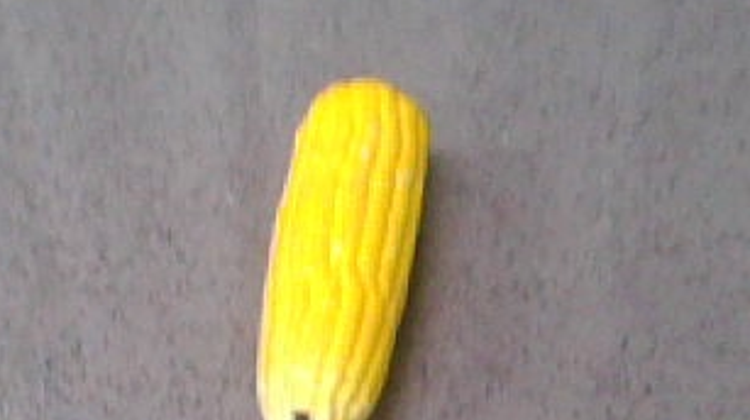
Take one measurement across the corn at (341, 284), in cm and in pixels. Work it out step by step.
Physical size ≈ 4.5 cm
Edges: (268, 272), (403, 295)
Size in pixels = √((403 - 268)² + (295 - 272)²) = 137 px
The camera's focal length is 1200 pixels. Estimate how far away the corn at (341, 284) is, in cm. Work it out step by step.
Depth = focal length · physical size / size in pixels = 1200 · 4.5 / 137 = 39.4 cm
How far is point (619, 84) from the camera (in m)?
0.53
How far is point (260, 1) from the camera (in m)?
0.60
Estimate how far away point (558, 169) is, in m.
0.49
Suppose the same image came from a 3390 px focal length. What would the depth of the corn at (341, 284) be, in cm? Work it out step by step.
Depth = focal length · physical size / size in pixels = 3390 · 4.5 / 137 = 111.4 cm
